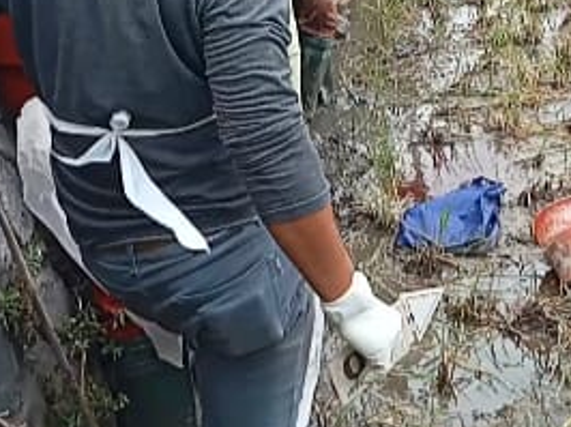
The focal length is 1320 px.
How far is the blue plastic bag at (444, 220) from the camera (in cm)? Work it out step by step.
Opposite edges: (400, 217), (500, 217)
Actual size ≈ 26.6 cm
Size in the image = 500 − 400 = 100 px
Distance = focal length × actual size / size in the image = 1320 × 26.6 / 100 = 351.1 cm
